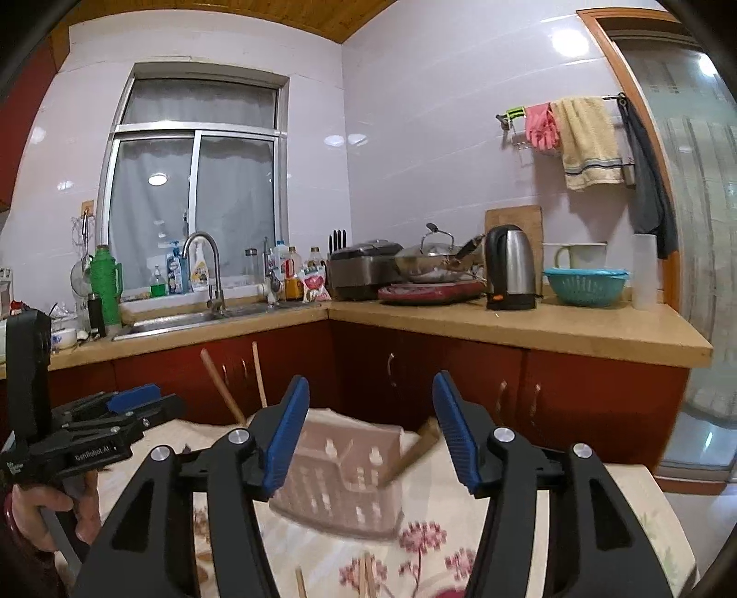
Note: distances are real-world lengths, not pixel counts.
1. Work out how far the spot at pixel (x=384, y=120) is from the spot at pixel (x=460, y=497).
~1.78 metres
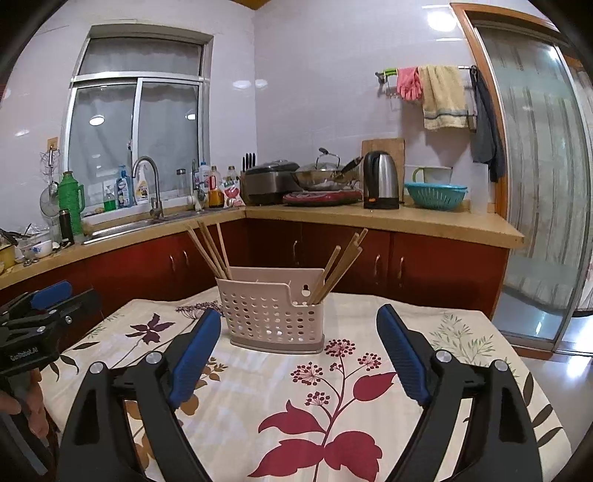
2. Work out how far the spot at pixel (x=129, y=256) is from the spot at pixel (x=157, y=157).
~0.98 metres
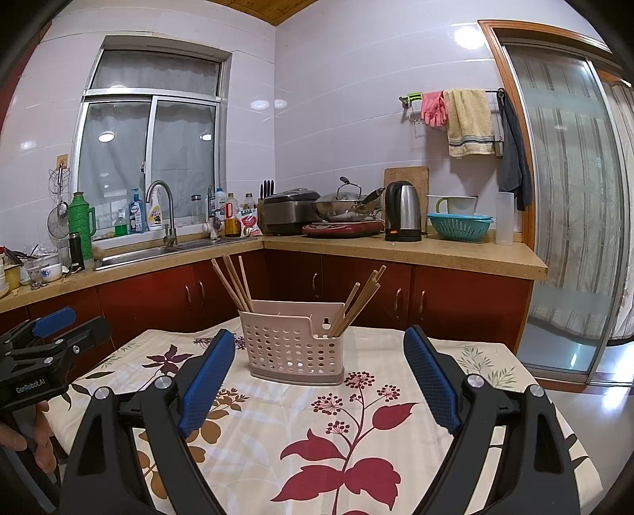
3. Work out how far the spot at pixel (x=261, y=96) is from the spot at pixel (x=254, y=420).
~2.11 metres
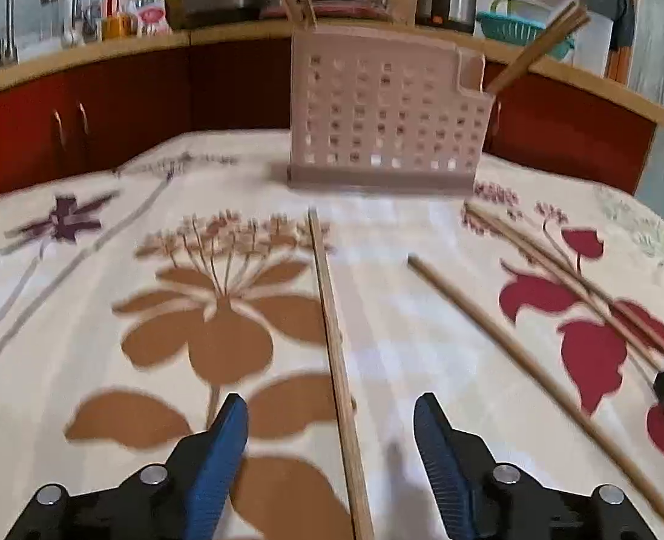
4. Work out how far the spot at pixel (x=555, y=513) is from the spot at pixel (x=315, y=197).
~0.29 metres
